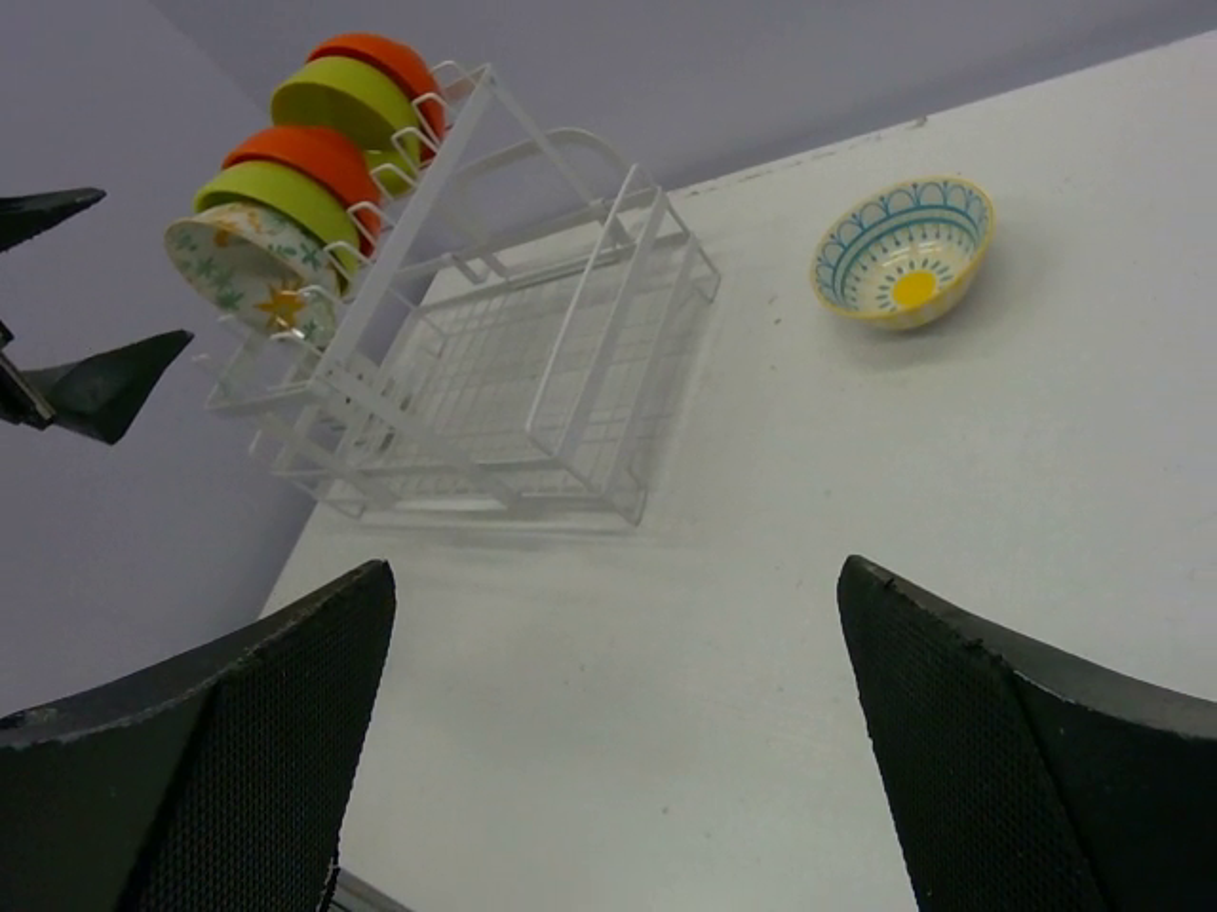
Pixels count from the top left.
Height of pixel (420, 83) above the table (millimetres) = 270
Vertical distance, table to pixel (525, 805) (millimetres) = 0
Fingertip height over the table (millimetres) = 305
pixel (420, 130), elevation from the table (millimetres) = 252
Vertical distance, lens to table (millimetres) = 414
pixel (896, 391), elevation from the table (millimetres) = 0
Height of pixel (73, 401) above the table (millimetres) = 323
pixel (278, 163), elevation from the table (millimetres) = 311
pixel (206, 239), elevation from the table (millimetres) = 314
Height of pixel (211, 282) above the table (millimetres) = 292
